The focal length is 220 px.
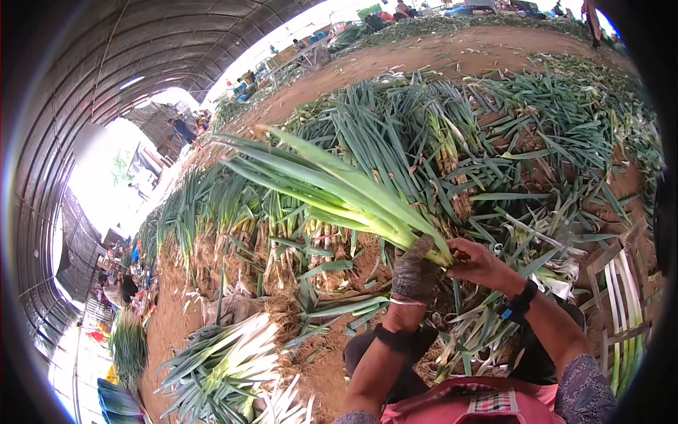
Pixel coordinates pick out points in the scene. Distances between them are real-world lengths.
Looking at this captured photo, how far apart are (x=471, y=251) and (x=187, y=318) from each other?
2100 mm

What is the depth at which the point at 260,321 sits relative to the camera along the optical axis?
34.98 inches

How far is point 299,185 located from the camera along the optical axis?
0.41 meters

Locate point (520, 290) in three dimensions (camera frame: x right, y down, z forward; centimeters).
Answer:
(28.3, 11.0, 24.3)

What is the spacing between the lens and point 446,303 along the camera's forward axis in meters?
0.67

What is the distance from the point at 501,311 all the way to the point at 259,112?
14.811ft

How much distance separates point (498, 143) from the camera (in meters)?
0.88

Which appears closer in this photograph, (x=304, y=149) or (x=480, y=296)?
(x=304, y=149)

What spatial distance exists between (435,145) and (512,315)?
850 mm

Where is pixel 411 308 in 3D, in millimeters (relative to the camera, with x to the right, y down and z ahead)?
(107, 134, 301)

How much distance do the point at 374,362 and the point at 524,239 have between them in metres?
0.67

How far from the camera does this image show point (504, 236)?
650 millimetres

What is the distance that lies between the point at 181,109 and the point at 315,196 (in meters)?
12.85

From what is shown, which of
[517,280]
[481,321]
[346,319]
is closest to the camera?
[517,280]

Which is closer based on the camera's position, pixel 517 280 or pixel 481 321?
pixel 517 280

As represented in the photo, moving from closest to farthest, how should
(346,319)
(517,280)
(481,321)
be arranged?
(517,280) < (481,321) < (346,319)

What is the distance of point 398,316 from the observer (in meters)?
0.30

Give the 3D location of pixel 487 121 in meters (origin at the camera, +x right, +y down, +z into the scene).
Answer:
(0.880, -0.596, 0.983)

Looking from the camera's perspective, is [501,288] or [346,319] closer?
[501,288]

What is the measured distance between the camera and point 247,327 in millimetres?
853

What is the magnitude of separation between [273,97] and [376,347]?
4.84m

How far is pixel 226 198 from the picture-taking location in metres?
1.42

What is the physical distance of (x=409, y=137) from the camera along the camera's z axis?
3.651 ft
